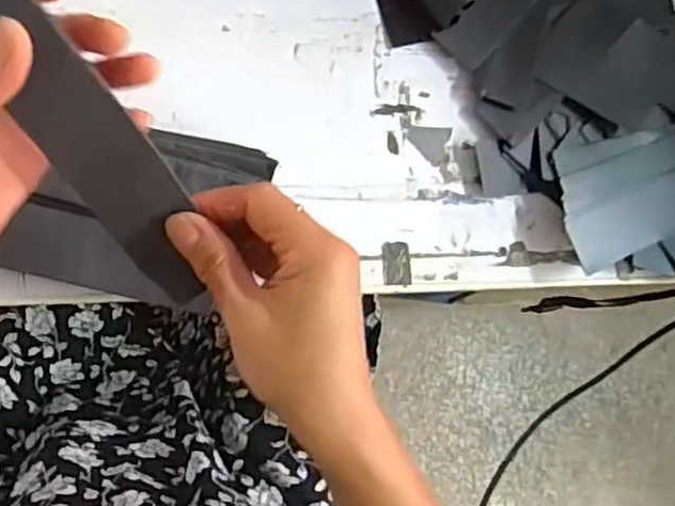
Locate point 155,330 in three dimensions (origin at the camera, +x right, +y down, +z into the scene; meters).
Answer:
(-0.167, 0.070, 0.633)

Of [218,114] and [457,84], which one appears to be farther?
[457,84]

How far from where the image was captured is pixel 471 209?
577mm

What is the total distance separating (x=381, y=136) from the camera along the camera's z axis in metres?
0.56

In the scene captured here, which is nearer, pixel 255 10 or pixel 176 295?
pixel 176 295

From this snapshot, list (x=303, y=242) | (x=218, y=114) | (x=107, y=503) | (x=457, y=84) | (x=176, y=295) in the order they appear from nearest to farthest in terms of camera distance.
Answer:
(x=303, y=242) → (x=176, y=295) → (x=107, y=503) → (x=218, y=114) → (x=457, y=84)

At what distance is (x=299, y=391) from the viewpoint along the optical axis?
311 mm

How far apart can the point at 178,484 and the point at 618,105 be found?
17.50 inches

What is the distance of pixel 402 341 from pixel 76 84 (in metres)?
1.14

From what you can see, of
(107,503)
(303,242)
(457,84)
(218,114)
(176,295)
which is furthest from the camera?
(457,84)

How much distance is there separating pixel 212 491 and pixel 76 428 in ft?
0.44

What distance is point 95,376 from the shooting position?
23.30 inches

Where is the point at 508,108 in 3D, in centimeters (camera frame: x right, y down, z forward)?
(13.2, -11.5, 59.6)

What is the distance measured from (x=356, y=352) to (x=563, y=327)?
1.22 m

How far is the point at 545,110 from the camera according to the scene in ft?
1.97

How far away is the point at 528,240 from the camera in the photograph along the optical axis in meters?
0.58

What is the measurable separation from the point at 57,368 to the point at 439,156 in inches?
14.21

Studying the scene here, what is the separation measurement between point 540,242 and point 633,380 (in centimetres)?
105.7

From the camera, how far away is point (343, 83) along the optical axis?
559 millimetres

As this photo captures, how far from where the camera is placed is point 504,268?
57.6cm

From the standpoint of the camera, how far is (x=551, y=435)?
1.44m

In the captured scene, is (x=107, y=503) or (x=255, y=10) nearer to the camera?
(x=107, y=503)

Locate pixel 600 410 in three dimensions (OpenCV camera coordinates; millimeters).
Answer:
(503, 309, 1485)
